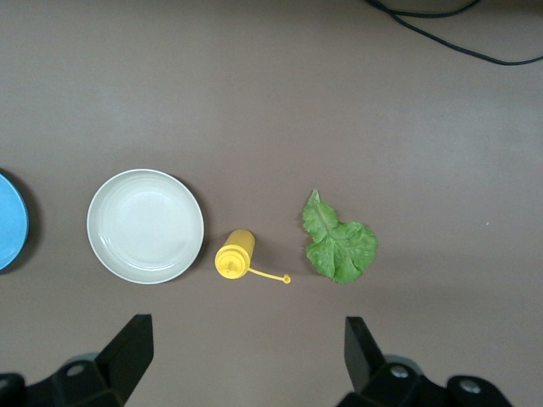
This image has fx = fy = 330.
Would you say the yellow squeeze bottle at (232, 259) is left or right of the gripper?
=> left
How far am I from the leaf at (342, 250), measured at the fingertips?
=> 16.7 in
Give the along-axis distance from the fingertip plane to the yellow squeeze bottle at (232, 259).
=> 10.4 in
